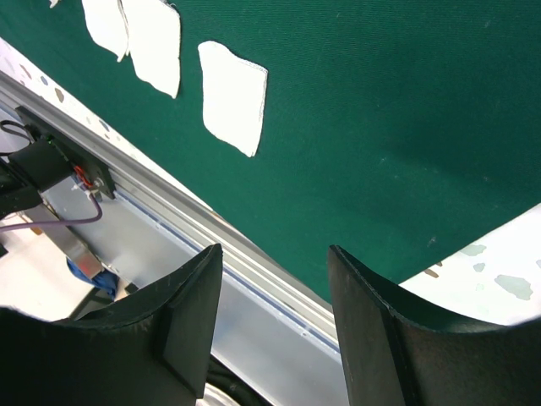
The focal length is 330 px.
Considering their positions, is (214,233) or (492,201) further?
(214,233)

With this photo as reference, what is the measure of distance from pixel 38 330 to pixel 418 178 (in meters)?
0.169

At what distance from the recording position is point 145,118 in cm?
29.7

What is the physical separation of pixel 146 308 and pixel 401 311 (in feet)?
0.190

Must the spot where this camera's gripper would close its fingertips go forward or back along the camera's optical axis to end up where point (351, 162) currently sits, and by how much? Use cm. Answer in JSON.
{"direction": "forward", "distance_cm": 4.2}

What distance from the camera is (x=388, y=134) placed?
165 mm

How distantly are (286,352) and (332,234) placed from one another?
0.304 meters

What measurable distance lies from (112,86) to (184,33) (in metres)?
0.131

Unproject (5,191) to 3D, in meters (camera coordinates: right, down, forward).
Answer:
(-0.337, -0.021, 0.407)

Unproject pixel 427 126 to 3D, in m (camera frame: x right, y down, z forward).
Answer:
(0.069, -0.037, 0.151)

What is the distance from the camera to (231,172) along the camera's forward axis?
10.61 inches

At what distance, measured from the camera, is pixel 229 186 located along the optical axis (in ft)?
0.935

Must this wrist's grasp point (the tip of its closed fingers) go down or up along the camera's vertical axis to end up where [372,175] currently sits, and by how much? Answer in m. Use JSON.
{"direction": "up", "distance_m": 0.036}

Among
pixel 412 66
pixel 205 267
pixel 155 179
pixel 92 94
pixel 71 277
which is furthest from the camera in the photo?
pixel 71 277

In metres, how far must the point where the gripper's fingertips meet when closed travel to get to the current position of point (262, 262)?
0.206

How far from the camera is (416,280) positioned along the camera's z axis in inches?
8.81

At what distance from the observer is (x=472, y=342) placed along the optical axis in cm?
4.4

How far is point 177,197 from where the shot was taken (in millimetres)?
376

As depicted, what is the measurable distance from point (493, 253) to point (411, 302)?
12.5 centimetres

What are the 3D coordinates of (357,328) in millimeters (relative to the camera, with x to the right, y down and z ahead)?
(22, 34, 93)

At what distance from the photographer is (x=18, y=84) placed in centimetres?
45.0

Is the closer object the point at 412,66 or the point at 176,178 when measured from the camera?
the point at 412,66

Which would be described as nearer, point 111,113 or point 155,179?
point 111,113

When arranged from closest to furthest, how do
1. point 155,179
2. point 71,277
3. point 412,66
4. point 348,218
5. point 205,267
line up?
1. point 205,267
2. point 412,66
3. point 348,218
4. point 155,179
5. point 71,277

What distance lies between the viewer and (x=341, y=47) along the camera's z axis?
5.97 inches

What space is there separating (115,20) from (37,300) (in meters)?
2.735

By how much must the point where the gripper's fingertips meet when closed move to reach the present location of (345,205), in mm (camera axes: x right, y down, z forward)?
(45, -20, 66)
